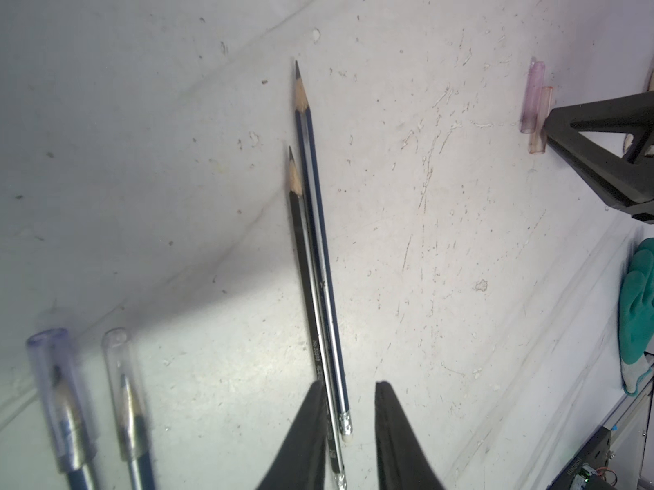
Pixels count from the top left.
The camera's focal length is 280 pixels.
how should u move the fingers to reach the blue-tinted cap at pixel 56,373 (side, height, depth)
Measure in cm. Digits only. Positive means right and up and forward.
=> [-10.5, 0.5, 0.4]
